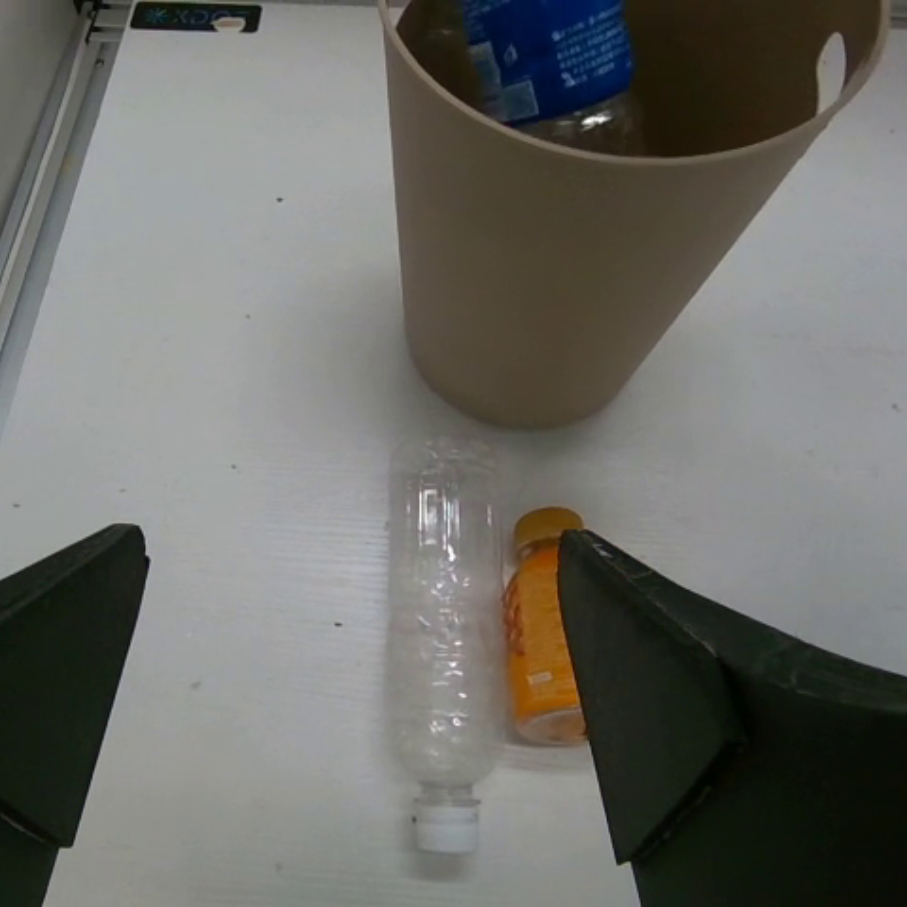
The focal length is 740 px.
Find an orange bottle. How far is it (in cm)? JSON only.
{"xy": [548, 717], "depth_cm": 35.5}
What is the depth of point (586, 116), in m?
0.30
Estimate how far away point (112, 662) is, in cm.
13.3
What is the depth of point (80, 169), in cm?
57.3
